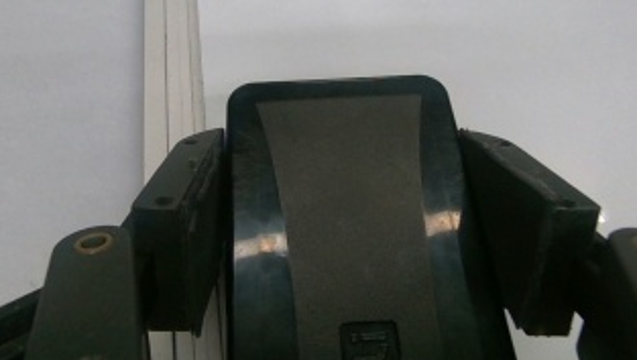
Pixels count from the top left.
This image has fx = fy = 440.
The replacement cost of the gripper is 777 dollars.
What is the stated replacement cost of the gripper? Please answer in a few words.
777 dollars
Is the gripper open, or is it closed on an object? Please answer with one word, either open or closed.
Closed
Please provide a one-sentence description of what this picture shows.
A dark object with rounded corners and a matte grey central panel is held between the two black jaws of a gripper, in front of a pale background.
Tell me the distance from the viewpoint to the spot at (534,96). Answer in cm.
14.7
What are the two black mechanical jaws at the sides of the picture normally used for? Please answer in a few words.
Gripping and holding objects.
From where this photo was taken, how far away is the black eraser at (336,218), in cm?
8.2
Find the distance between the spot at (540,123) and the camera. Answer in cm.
14.3
